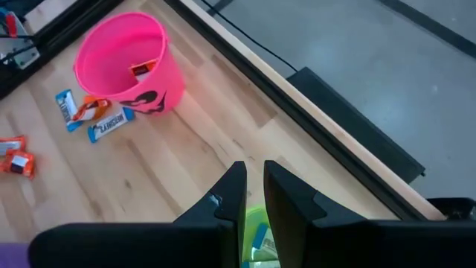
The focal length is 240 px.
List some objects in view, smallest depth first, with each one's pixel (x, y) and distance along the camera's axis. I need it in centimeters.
1. green bucket: [256, 216], 35.0 cm
2. pink bucket: [103, 62], 40.2 cm
3. orange candy bar: [140, 71], 44.2 cm
4. blue white candy bar: [109, 123], 44.2 cm
5. orange candy bar: [93, 108], 44.4 cm
6. orange candy bar: [15, 161], 44.5 cm
7. blue white candy bar: [68, 108], 47.7 cm

